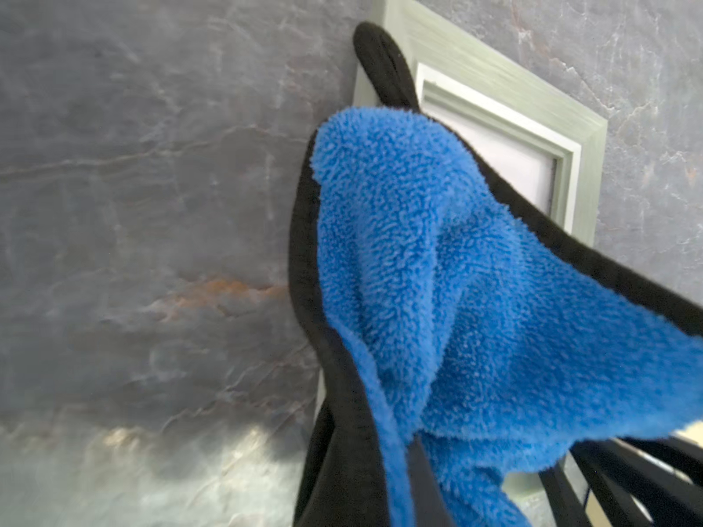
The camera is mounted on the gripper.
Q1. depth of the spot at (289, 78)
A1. ~10.9 centimeters.

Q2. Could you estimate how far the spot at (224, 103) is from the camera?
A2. ~10.1 centimeters.

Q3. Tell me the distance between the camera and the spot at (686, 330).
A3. ~6.2 centimeters.

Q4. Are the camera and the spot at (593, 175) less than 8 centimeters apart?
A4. No.

